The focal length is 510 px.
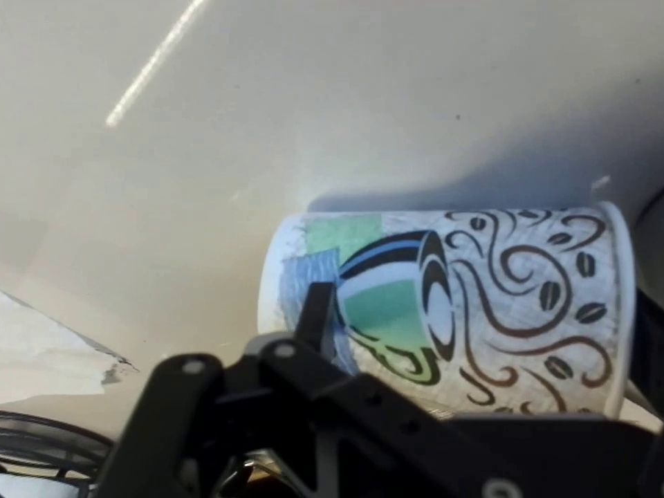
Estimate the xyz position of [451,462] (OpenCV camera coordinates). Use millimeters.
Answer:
(17, 31, 73)

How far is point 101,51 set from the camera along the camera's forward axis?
0.162m

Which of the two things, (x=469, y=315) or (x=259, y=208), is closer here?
(x=469, y=315)

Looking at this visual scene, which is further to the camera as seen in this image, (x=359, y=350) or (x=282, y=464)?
(x=359, y=350)

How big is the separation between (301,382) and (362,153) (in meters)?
0.103

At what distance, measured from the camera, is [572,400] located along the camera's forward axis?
0.140 m

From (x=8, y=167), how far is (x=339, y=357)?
0.501ft

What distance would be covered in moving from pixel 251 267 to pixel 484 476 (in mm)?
189

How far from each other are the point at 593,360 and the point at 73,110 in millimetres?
185

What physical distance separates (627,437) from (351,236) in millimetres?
103

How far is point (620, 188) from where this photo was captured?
18.4cm

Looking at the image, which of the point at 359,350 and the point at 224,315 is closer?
the point at 359,350

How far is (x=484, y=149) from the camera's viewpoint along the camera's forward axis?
17.7 cm

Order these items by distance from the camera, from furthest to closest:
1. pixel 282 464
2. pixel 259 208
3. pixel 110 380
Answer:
pixel 110 380
pixel 259 208
pixel 282 464

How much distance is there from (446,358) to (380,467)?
0.073 meters

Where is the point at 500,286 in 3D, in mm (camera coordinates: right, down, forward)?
(50, 11, 146)

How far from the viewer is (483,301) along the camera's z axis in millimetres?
147

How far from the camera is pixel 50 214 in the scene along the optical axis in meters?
0.230

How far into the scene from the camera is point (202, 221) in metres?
0.223

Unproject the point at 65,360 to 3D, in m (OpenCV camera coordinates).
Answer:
(-0.172, 0.073, 0.346)

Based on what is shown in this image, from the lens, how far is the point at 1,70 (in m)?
0.173

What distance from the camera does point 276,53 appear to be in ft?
0.510

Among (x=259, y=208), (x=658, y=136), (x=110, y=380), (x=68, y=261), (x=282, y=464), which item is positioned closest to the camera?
(x=282, y=464)
